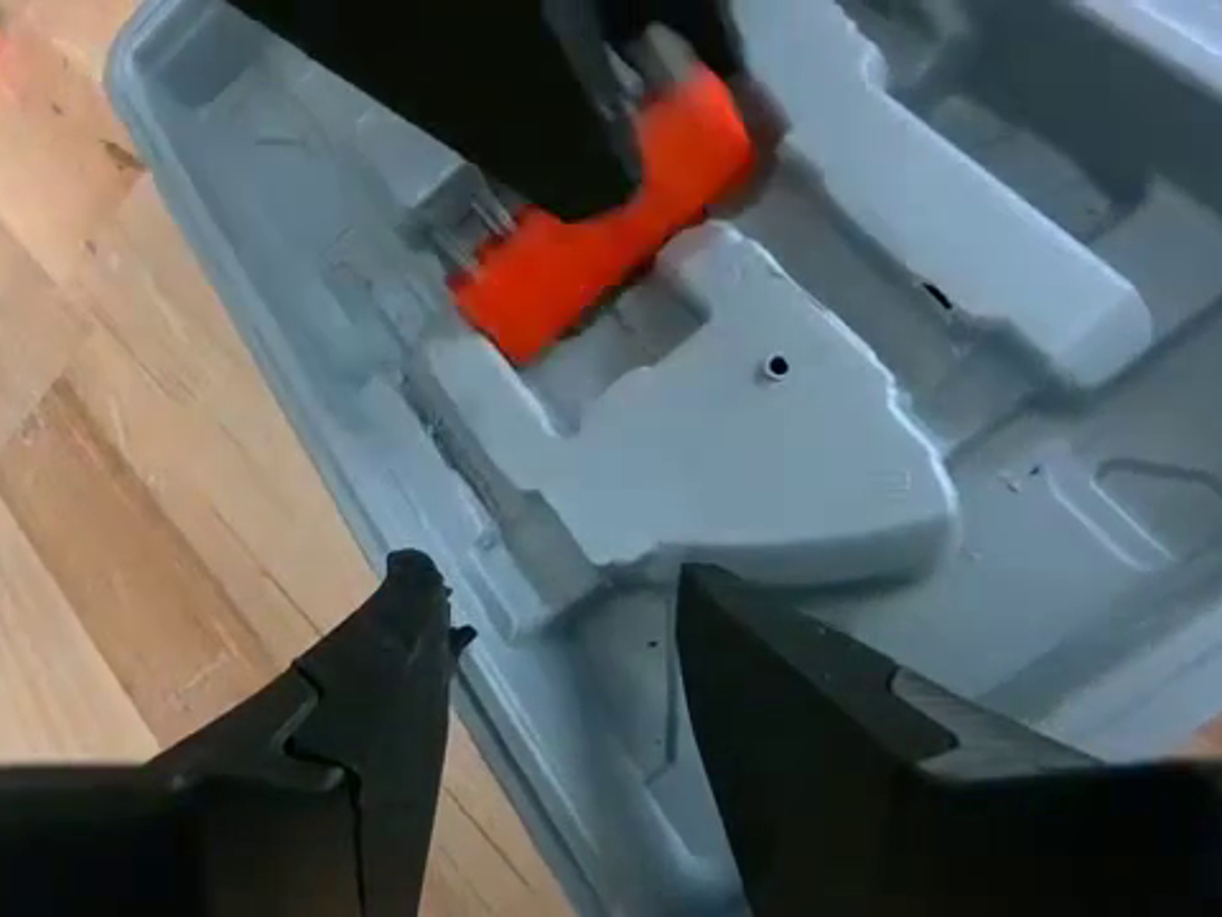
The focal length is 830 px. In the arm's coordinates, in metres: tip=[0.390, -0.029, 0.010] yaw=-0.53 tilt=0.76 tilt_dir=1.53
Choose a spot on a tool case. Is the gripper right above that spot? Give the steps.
Tool case: pixel (925, 403)
Where the gripper would land: (588, 606)
Gap right in the picture ≈ 0.044 m
Gap up in the picture ≈ 0.024 m
Picture right, in the arm's axes = (cos(yaw), sin(yaw)) = (cos(-0.53), sin(-0.53)) = (0.863, -0.506)
Picture up, in the arm's axes = (-sin(yaw), cos(yaw)) = (0.506, 0.863)
Move = gap right * picture right + gap up * picture up = 0.044 * (0.863, -0.506) + 0.024 * (0.506, 0.863) = (0.050, -0.002) m
New position = tip + move = (0.390, -0.029) + (0.050, -0.002) = (0.440, -0.031) m
Distance to move = sqrt(0.050^2 + (-0.002)^2) = 0.050 m
Lined up (within 0.02 m)? 0.050 >= 0.02, so no
